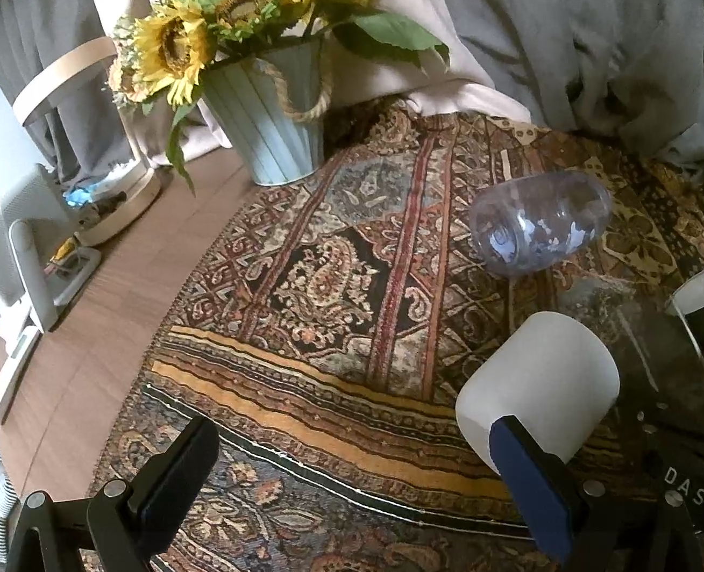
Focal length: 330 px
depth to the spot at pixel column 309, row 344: 22 cm
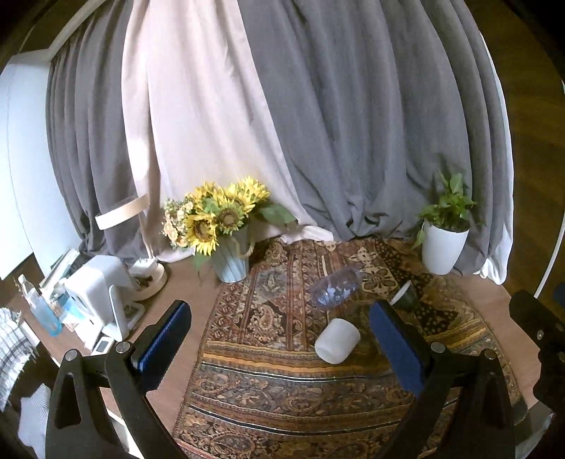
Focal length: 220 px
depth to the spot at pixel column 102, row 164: 56 cm
